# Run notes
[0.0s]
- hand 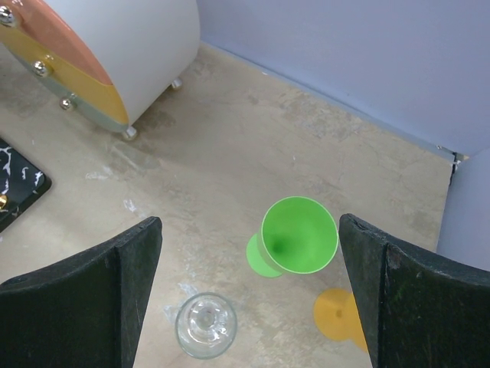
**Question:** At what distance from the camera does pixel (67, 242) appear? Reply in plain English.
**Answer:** The depth is 43.9 centimeters.

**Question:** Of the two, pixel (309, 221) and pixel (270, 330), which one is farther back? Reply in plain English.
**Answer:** My answer is pixel (270, 330).

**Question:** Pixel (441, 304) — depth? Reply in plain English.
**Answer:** It's roughly 6.9 centimeters from the lens.

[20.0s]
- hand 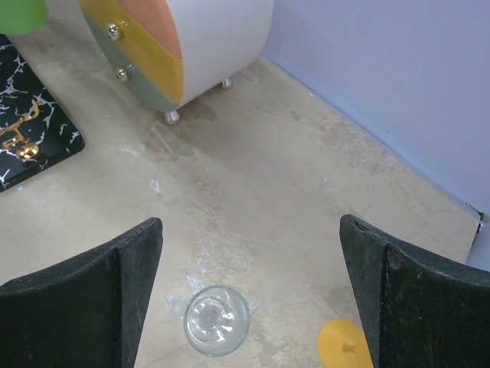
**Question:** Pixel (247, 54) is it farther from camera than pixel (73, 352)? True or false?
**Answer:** true

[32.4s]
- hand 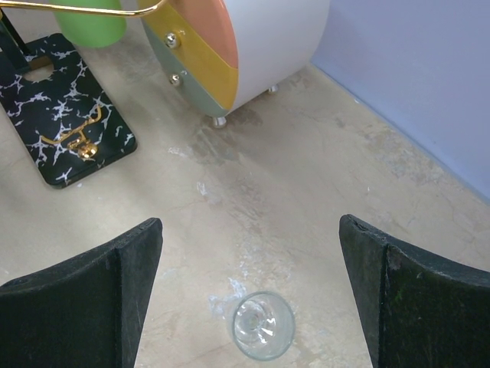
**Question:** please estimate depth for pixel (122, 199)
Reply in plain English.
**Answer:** Close to 45.1 centimeters.

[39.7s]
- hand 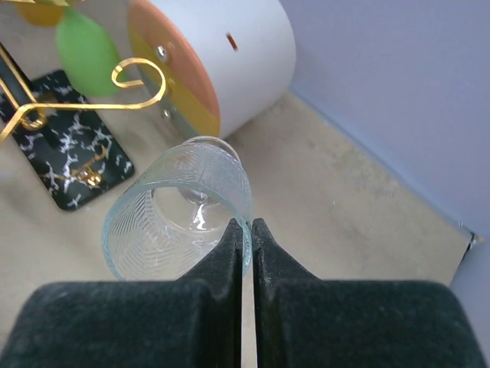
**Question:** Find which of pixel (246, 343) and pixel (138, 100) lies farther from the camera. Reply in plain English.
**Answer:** I think pixel (138, 100).

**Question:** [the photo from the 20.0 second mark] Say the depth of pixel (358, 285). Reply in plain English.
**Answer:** It's 12.3 centimeters away.

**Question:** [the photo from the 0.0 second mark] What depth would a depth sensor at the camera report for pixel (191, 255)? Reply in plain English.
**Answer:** Roughly 45.7 centimeters.

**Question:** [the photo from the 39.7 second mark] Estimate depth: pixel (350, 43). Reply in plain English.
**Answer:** Approximately 53.9 centimeters.

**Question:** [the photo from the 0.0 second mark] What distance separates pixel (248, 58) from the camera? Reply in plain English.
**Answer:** It's roughly 61.3 centimeters from the lens.

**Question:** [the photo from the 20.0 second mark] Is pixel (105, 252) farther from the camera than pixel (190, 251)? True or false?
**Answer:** false

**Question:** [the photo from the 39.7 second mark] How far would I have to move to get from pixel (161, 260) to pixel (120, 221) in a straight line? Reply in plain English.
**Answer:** ~3.4 centimeters

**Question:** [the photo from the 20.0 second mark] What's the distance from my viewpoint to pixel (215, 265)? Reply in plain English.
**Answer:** About 43.4 centimeters from the camera.

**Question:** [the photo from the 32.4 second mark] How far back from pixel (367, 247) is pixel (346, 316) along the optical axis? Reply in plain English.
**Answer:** It's 32.6 centimeters farther away.

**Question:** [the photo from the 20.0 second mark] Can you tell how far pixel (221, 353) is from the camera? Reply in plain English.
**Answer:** Around 39.1 centimeters.

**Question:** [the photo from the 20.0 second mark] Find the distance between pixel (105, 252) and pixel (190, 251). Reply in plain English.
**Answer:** About 34.5 centimeters.

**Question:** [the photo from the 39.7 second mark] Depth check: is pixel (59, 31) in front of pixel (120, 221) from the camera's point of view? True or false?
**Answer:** false

